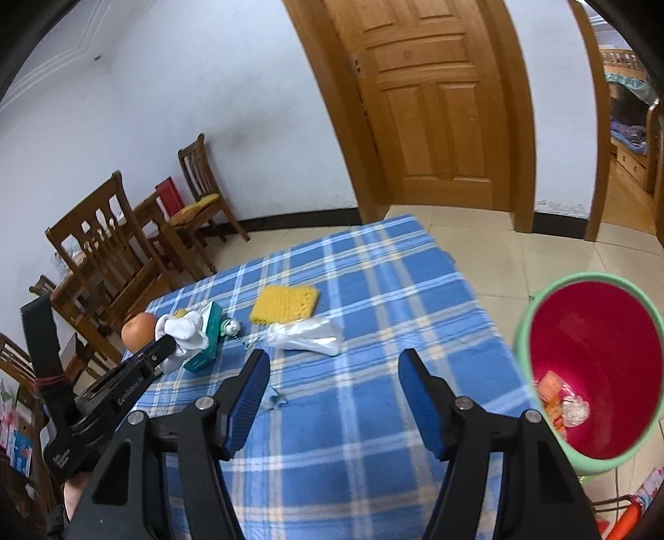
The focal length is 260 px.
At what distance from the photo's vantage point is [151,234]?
6.121 feet

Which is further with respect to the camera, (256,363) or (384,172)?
(384,172)

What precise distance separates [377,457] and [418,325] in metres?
0.128

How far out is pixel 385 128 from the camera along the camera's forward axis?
1228mm

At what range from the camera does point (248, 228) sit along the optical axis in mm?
1991

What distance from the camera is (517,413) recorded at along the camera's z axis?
138 mm

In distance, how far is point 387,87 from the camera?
3.383 ft

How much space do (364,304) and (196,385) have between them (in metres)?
0.220

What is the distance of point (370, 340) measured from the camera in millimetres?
239

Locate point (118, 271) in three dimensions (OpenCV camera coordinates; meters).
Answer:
(-0.887, -0.072, 0.777)

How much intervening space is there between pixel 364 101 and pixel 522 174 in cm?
92.5

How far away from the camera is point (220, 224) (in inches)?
79.59

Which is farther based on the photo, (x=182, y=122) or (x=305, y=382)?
(x=182, y=122)

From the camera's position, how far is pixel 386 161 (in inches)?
54.30

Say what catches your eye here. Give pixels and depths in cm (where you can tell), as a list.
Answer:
- red bin (601, 332)
- teal box (210, 332)
- clear plastic bag (307, 336)
- small blue scrap (276, 401): 21.3 cm
- yellow foam net (284, 305)

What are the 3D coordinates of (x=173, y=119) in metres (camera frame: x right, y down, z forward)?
(-1.256, -1.333, 1.378)

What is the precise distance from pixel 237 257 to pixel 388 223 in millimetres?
1591

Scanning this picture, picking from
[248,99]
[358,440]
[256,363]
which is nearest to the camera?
[256,363]
